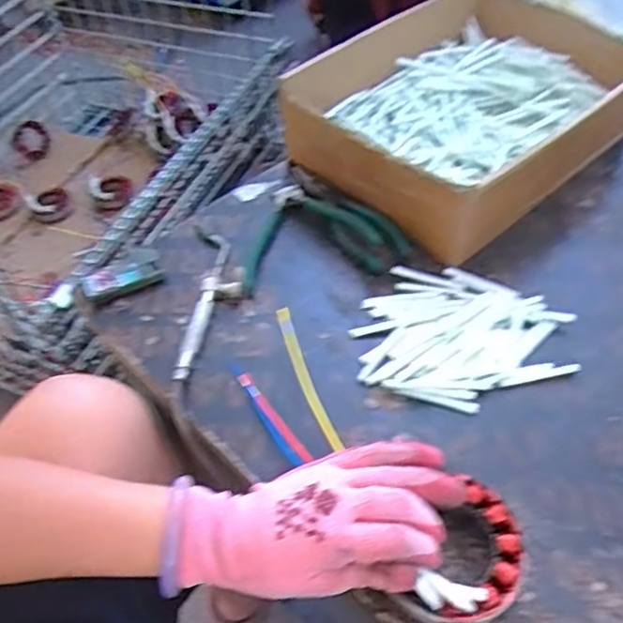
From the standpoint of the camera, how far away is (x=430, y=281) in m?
0.532

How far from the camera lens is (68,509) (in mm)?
354

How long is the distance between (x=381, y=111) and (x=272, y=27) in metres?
0.840

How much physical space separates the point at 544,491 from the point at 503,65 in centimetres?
48.3

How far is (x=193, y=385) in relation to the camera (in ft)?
1.579

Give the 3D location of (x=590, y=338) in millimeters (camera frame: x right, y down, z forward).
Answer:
(226, 22, 496)

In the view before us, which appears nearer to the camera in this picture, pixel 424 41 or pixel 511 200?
pixel 511 200

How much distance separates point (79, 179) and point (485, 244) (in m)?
1.084

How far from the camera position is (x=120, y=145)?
146.4 centimetres

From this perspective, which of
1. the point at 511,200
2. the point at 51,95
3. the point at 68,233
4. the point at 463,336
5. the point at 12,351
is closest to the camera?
the point at 463,336

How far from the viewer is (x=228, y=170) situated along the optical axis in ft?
3.776

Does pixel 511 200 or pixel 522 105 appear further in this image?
pixel 522 105

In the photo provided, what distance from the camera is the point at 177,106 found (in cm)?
135.5

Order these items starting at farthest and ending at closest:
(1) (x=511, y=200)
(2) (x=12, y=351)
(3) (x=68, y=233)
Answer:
1. (3) (x=68, y=233)
2. (2) (x=12, y=351)
3. (1) (x=511, y=200)

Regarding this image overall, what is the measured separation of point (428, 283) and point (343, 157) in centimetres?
13.9

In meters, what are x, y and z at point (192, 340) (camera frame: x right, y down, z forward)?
(-0.097, 0.023, 0.500)

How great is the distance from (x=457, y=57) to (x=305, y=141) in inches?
9.18

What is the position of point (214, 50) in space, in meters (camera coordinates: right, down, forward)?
(-0.221, -0.595, 1.394)

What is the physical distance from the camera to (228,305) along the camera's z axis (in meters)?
0.526

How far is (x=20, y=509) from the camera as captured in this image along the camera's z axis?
1.139 feet

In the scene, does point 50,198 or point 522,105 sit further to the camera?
point 50,198

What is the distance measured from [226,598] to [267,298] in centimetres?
39.6

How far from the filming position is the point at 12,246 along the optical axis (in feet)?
4.231
